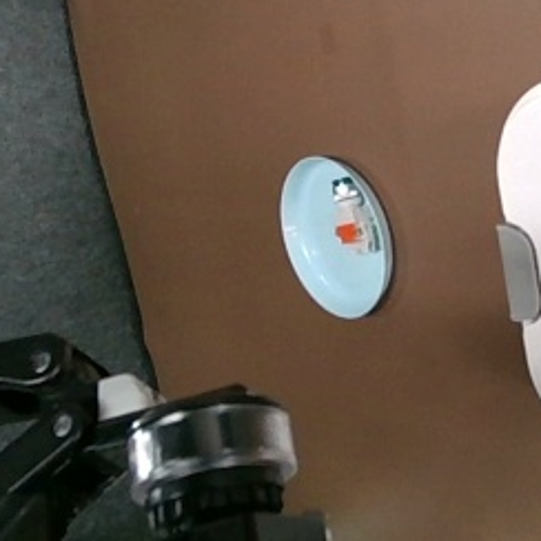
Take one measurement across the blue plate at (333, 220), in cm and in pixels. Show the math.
True size ≈ 18.3 cm
Edge pixels: (310, 158), (363, 316)
Size in pixels = √((363 - 310)² + (316 - 158)²) = 167 px
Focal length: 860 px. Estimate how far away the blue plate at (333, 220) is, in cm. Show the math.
Depth = focal length × true size / size in pixels = 860 × 18.3 / 167 = 94.2 cm
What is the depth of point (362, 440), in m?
1.031
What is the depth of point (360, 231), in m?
0.907
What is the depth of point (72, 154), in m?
1.456
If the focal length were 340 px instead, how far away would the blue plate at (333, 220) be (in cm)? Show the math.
Depth = focal length × true size / size in pixels = 340 × 18.3 / 167 = 37.3 cm
